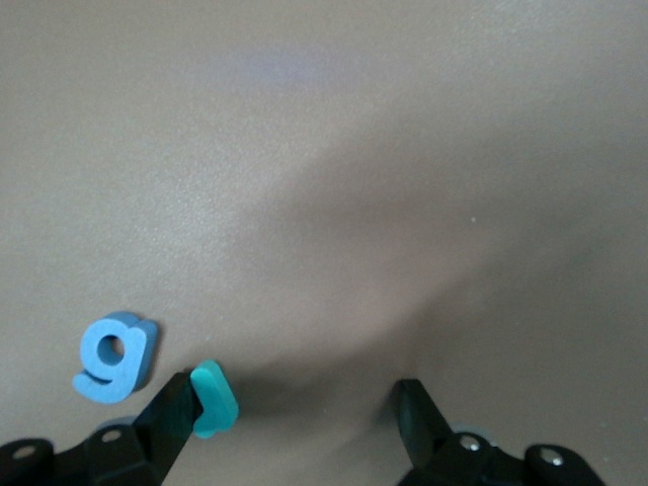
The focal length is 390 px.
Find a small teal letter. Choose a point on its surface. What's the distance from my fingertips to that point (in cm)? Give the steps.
Where the fingertips would meet: pixel (300, 387), depth ~ 16.4 cm
Small teal letter: pixel (215, 398), depth ~ 14.3 cm
Forward = object depth - fingertip depth = 14.3 - 16.4 = -2.1 cm
Right of the fingertips ~ -3.0 cm
Down from the fingertips ~ -0.3 cm
Distance = sqrt(forward**2 + right**2 + down**2) = sqrt((-2.1)**2 + (-3.0)**2 + (-0.3)**2) = 3.7 cm
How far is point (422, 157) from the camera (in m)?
0.136
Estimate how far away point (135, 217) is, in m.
0.145
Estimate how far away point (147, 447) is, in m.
0.114
